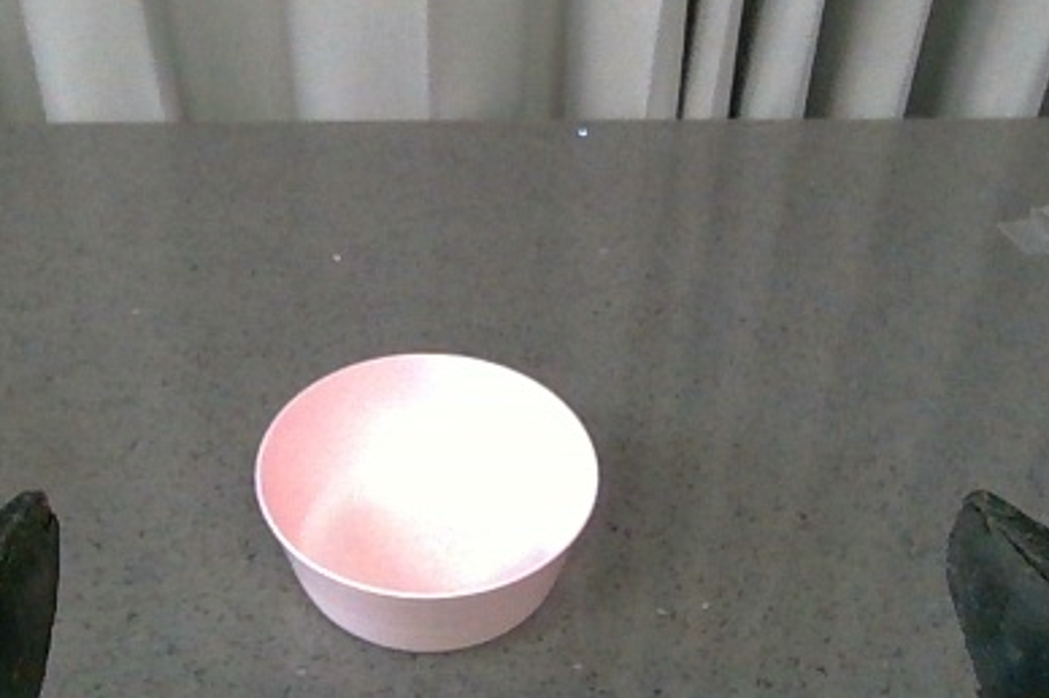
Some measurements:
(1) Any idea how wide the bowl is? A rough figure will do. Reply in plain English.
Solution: Probably around 12 cm.
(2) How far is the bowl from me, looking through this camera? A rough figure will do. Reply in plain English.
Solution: Its depth is about 44 cm.
